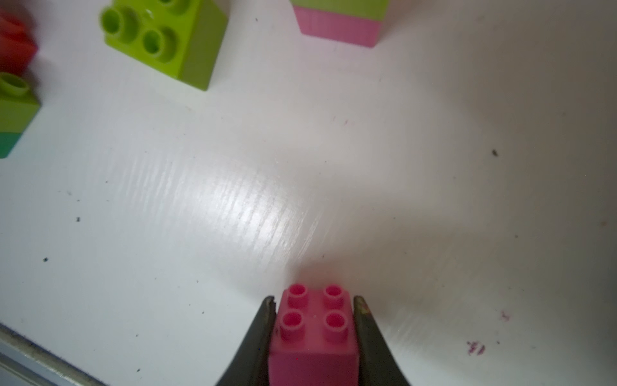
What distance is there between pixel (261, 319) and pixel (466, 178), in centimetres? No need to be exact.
10
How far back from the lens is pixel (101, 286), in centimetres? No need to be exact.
12
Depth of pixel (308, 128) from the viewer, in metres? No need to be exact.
0.10
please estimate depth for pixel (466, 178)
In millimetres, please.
95
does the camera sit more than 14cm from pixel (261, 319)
no
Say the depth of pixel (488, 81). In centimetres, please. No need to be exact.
9
